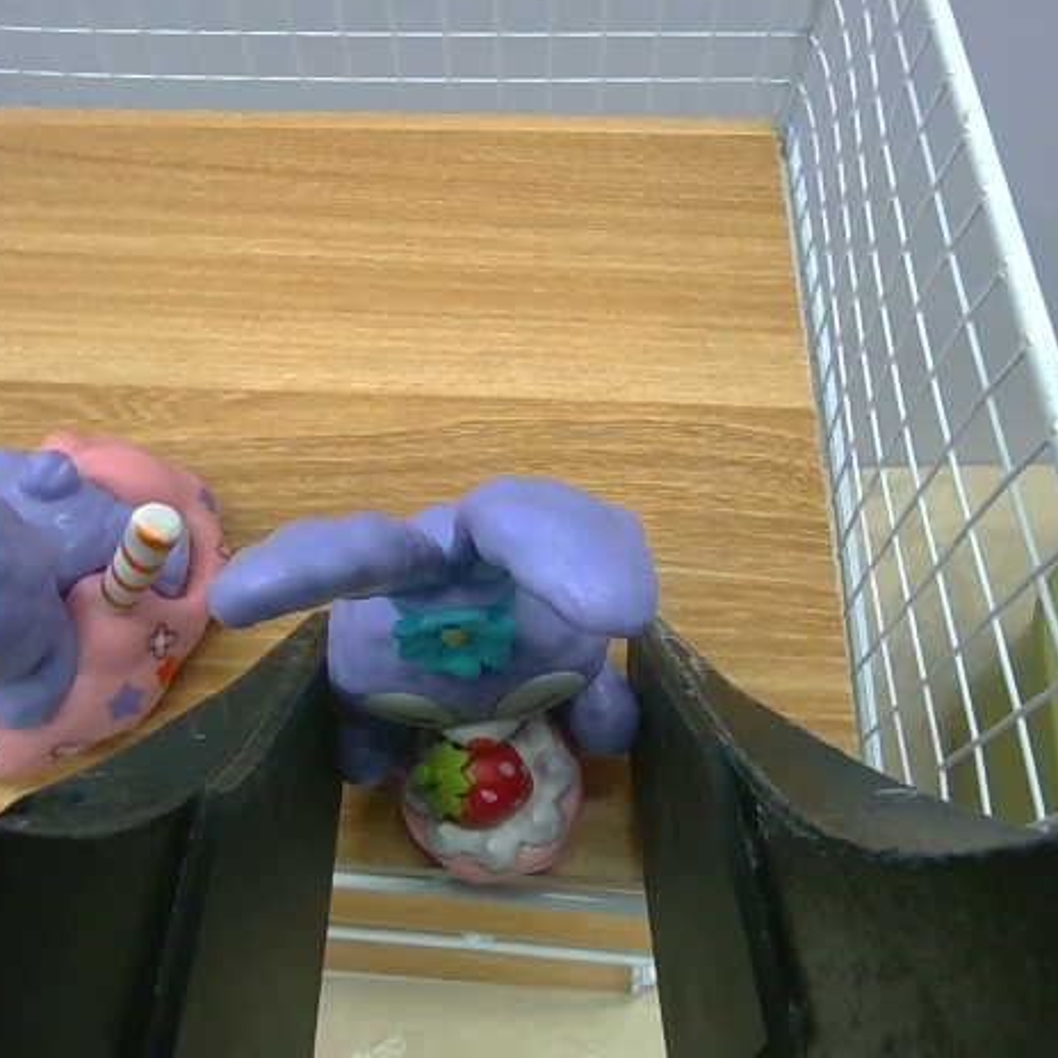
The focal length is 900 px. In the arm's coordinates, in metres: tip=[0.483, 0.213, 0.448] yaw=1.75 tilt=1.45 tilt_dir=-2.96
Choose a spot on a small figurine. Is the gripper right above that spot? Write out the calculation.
Small figurine: pixel (482, 607)
Going straight down, the gripper lands at: (535, 958)
Error right in the picture ≈ 0.002 m
Error up in the picture ≈ -0.018 m (measured in the arm's xy plane; from this camera angle, the point appears above the landing spot)
Picture right, in the arm's axes = (cos(yaw), sin(yaw)) = (cos(1.75), sin(1.75)) = (-0.178, 0.984)
Picture up, in the arm's axes = (-sin(yaw), cos(yaw)) = (-0.984, -0.178)
Move = error right × picture right + error up × picture up = 0.002 × (-0.178, 0.984) + (-0.018) × (-0.984, -0.178) = (0.017, 0.005) m
Target = tip + move = (0.483, 0.213) + (0.017, 0.005) = (0.500, 0.218) m
Distance to move = √(0.017² + 0.005²) = 0.018 m
Lined up (within 0.02 m)? 0.018 < 0.02, so yes
